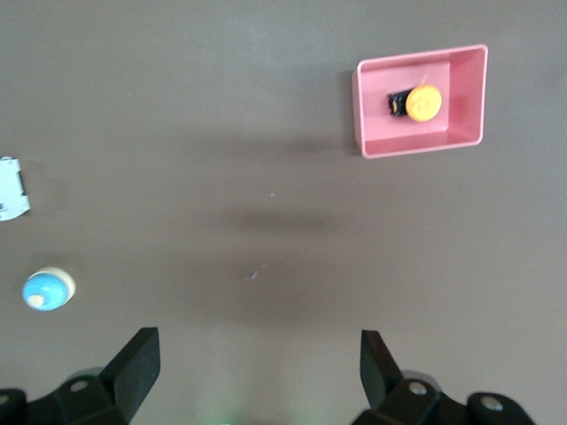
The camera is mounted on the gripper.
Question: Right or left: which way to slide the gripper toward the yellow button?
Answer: Going by the photo, right.

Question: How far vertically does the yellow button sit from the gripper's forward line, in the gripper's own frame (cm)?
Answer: A correction of 16 centimetres up.

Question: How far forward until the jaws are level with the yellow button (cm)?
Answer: Around 23 centimetres to go.

